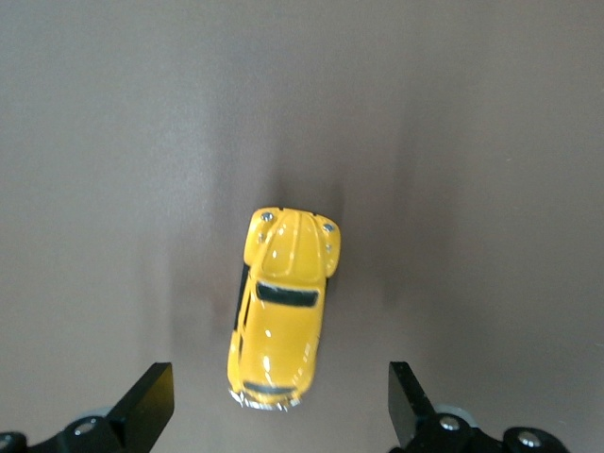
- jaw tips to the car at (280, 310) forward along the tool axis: 0.007 metres
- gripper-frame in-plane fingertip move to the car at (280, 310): left: 0.001 metres; up: 0.025 metres
